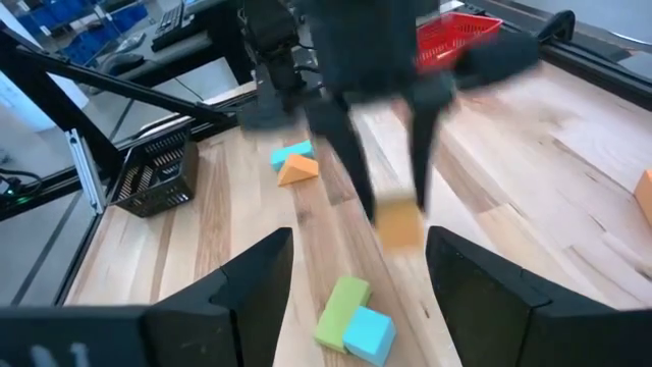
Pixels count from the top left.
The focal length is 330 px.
Which lateral direction should the end effector move to line up with the cyan cube at 370,334?
right
To drag the orange block at 300,168 across to the green block at 351,291, does it go up or down in the image?
down
If someone dragged the green block at 351,291 to the orange block at 300,168, would that drag bring the object closer to the camera or farther from it?
farther
do the fingertips overshoot the cyan cube at 370,334 when the gripper goes 20 centimeters forward? True or false?
True
In the camera image, which side of the orange block at 300,168 is the hand on: right or left?
right
Say whether the cyan cube at 370,334 appears up or down from the orange block at 300,168 in the image.
down
